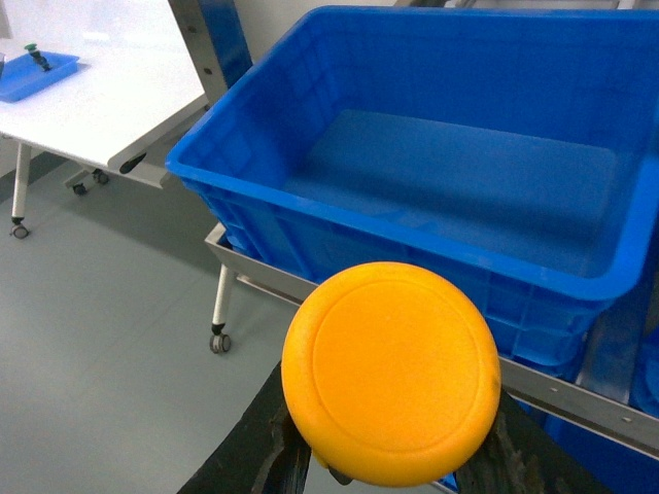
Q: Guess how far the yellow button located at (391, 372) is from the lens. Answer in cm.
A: 6.9 centimeters.
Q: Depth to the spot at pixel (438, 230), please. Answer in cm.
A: 49.4 centimeters.
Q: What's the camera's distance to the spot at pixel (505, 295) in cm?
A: 29.8 centimeters.
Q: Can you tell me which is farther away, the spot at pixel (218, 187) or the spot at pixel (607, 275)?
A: The spot at pixel (218, 187).
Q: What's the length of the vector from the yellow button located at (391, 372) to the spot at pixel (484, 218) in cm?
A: 45.5 centimeters.
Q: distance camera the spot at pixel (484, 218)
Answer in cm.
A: 48.6 centimeters.
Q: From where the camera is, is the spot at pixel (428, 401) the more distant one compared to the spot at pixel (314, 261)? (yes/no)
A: No.
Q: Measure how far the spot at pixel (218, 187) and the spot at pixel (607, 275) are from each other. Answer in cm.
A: 32.7 centimeters.
